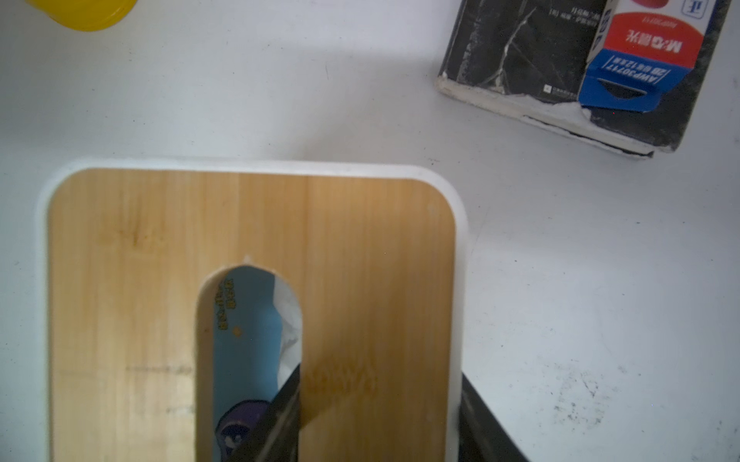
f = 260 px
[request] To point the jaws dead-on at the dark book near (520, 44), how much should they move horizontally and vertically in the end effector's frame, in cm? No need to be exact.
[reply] right 9 cm, up 11 cm
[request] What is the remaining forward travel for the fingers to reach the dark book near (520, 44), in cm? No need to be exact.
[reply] 13 cm
